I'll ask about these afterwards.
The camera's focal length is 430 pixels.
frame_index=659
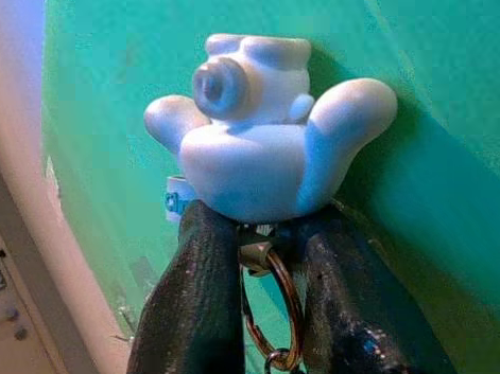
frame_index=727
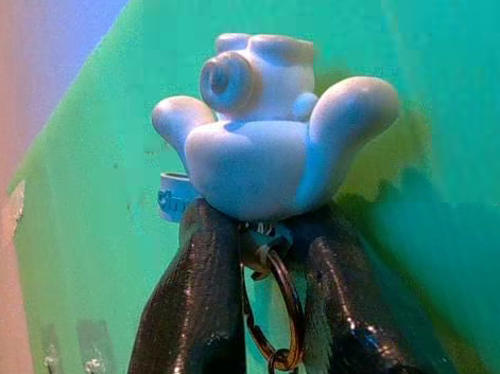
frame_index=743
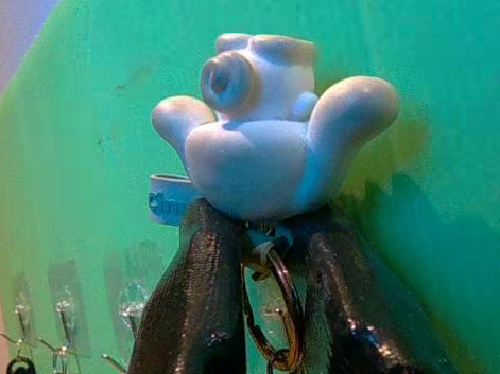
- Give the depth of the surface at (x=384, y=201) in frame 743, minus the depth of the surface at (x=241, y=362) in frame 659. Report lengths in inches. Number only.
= 1.1
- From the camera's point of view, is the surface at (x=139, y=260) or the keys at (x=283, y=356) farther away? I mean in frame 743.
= surface at (x=139, y=260)
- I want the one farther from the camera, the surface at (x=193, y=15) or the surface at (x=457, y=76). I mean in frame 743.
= surface at (x=193, y=15)
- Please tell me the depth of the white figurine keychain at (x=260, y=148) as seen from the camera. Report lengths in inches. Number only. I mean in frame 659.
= 3.2
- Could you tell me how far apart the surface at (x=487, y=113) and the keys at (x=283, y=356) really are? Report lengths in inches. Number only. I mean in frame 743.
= 2.5
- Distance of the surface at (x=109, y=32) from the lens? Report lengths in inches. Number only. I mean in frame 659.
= 6.2
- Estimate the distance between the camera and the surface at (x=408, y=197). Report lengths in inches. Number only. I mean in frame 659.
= 3.3
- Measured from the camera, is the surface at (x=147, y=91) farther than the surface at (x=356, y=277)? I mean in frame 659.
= Yep
